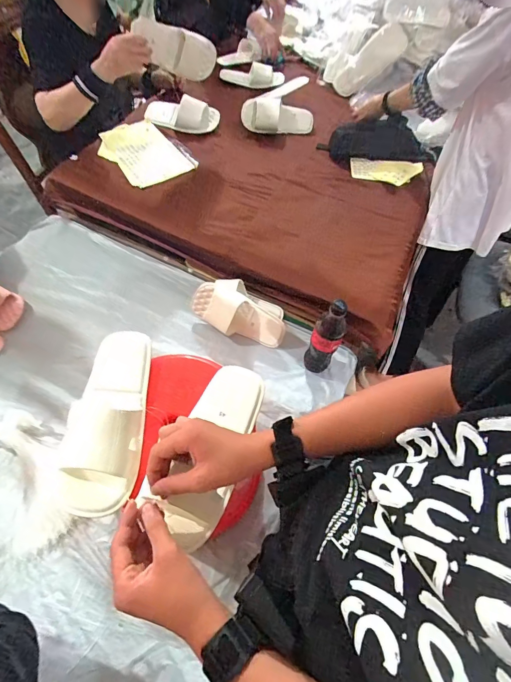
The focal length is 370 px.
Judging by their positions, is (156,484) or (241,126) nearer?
(156,484)

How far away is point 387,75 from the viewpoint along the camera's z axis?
1.378 m

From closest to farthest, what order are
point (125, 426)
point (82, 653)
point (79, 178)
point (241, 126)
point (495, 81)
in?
point (125, 426)
point (82, 653)
point (495, 81)
point (79, 178)
point (241, 126)

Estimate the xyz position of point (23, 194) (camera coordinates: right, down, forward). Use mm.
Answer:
(-1229, -777, 1982)

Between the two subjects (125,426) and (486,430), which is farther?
(125,426)

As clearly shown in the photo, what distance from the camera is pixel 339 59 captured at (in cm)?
124.3

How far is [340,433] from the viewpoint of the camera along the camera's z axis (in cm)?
43.4

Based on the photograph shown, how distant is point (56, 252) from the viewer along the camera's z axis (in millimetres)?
1017

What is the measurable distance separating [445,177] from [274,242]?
1.629 feet

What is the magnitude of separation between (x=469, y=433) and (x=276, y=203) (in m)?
0.881

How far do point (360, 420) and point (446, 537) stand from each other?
17.8cm

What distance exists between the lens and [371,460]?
42.2cm

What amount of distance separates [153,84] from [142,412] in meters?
1.228

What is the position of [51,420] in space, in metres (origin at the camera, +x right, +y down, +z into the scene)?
(-0.428, 0.168, 0.785)

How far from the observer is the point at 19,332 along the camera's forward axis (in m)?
0.897

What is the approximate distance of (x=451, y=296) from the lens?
5.404 feet

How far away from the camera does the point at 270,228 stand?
99.4cm

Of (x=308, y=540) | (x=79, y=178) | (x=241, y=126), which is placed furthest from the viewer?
(x=241, y=126)

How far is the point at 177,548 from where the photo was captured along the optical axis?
39.1cm

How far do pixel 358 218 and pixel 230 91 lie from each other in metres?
0.702

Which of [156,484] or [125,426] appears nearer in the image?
[156,484]

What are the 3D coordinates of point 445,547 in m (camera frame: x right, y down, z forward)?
(0.129, 0.140, 0.254)

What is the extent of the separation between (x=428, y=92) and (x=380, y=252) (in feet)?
1.268
